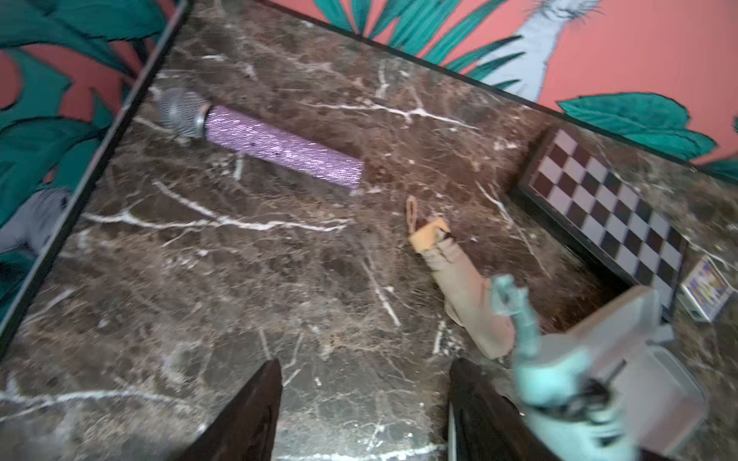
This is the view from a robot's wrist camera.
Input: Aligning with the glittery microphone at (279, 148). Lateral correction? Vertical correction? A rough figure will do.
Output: About 97 mm left and 25 mm up.
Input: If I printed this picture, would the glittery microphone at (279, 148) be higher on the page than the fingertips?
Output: Yes.
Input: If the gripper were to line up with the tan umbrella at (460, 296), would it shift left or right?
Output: Pretty sure it's right.
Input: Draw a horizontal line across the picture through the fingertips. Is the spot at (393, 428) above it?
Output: No.
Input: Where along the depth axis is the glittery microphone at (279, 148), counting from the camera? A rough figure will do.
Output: 304 mm, roughly.
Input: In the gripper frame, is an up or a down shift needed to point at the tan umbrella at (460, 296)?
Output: It's down.
